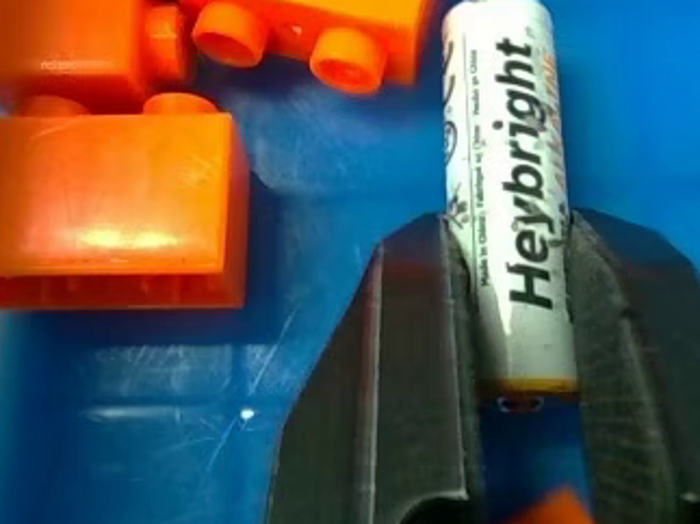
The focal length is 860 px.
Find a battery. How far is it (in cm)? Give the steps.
Pixel: (506, 161)
Edges: (446, 197), (565, 192)
Size in the image = √((565 − 446)² + (197 − 192)²) = 119 px
Actual size ≈ 1.3 cm
Depth = focal length × actual size / size in the image = 860 × 1.3 / 119 = 9.4 cm
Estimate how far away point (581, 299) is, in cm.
8.6
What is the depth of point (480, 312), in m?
0.089
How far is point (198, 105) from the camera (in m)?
0.098
